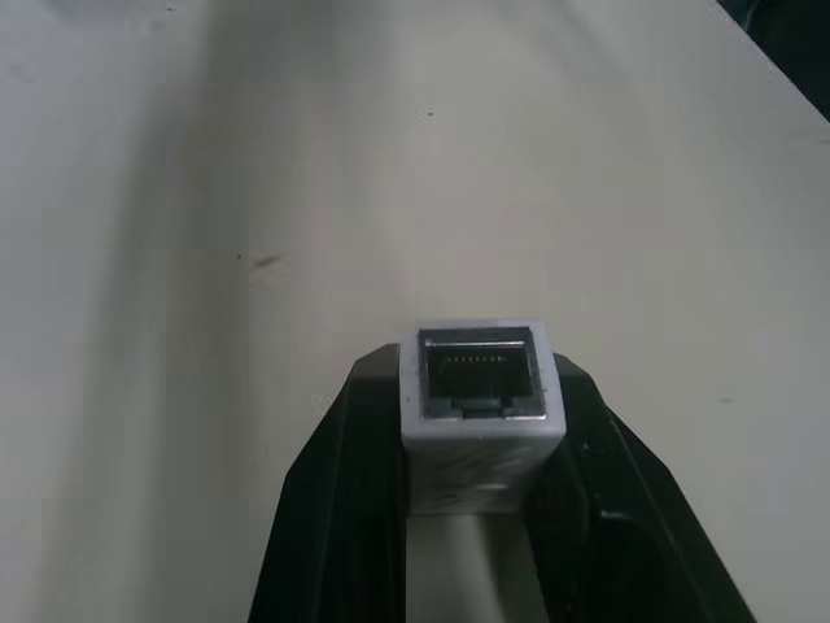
How wide must the gripper open to fit around the white coupler seen at (481, 393)? A rough figure will do.
=> I'd estimate 2 cm.
Find the distance between the white coupler seen at (481, 393) and the camera. A rough figure will do.
=> Depth: 7 cm.
